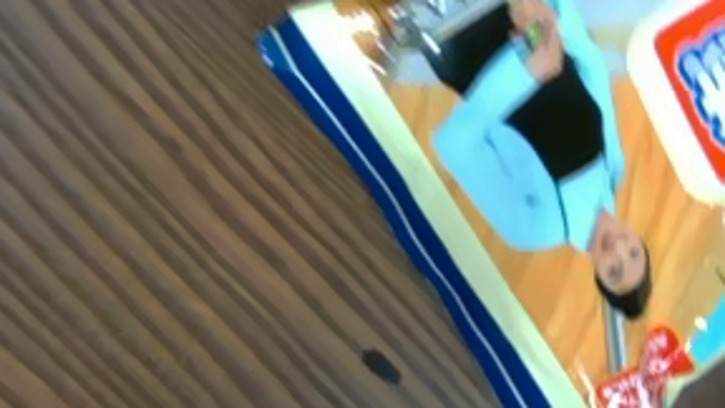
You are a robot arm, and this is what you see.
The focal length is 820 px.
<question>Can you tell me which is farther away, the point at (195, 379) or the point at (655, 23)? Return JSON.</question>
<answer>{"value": "point at (195, 379)"}</answer>
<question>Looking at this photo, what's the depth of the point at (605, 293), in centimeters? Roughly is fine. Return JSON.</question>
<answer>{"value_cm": 19}</answer>
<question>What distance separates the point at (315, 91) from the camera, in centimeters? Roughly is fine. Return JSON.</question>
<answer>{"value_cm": 19}</answer>
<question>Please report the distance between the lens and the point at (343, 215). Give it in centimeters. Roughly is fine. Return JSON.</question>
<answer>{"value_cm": 21}</answer>
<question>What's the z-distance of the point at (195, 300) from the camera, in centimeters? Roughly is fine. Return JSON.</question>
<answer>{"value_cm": 21}</answer>
